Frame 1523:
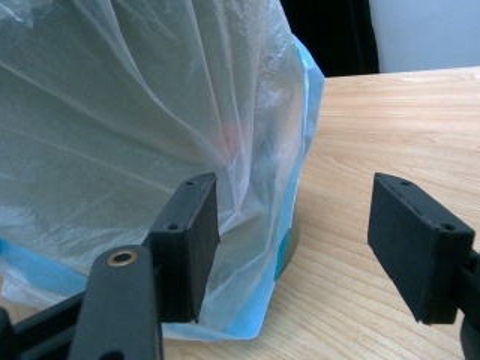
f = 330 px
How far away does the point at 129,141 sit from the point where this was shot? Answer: I'd say 0.151 m.
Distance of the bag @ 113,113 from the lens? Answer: Roughly 0.143 m.
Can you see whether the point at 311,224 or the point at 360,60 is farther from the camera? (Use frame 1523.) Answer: The point at 360,60 is farther.
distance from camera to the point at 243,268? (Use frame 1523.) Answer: The point at 243,268 sits about 0.188 m away.
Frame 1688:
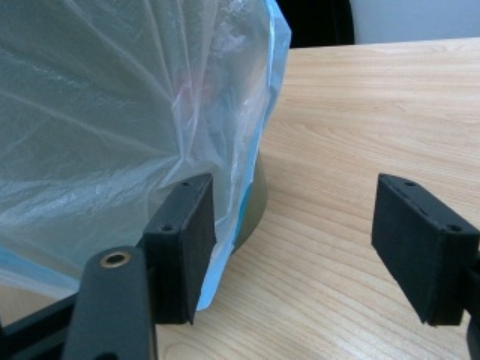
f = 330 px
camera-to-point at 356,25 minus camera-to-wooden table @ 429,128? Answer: Estimated 1.518 m.
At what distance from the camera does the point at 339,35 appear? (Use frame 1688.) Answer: Maybe 1.747 m.
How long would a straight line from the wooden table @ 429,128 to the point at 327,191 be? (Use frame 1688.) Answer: About 0.112 m, straight-line.
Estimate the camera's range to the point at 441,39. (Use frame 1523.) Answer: Somewhere near 1.537 m.
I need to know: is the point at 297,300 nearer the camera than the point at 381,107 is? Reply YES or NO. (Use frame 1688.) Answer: YES
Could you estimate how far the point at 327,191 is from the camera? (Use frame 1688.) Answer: 0.241 m from the camera.
